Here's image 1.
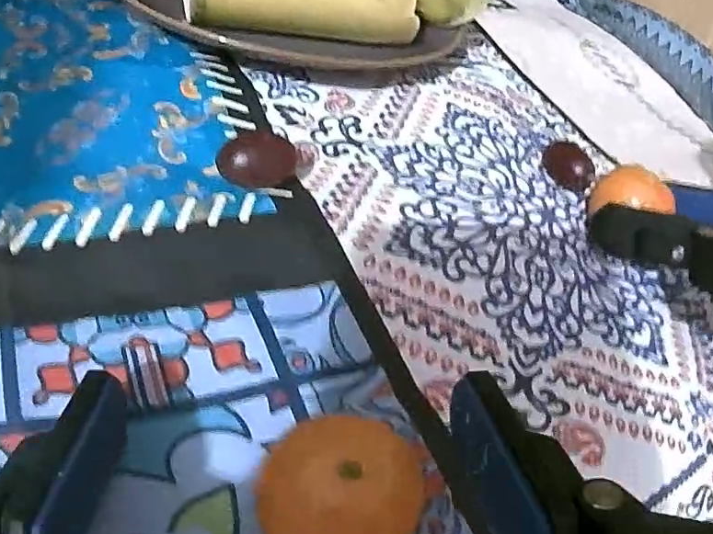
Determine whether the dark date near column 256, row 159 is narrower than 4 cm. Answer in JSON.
{"value": true}
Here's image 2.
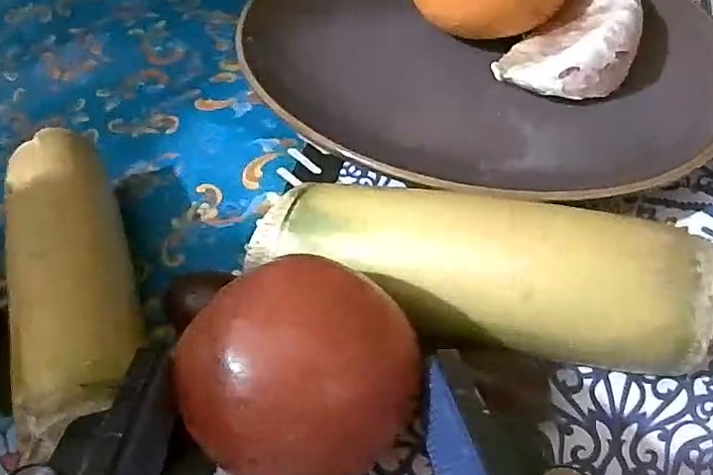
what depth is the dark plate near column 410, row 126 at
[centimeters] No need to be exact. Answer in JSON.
{"value_cm": 19}
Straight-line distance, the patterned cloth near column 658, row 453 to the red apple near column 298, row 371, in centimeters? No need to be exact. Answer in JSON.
{"value_cm": 9}
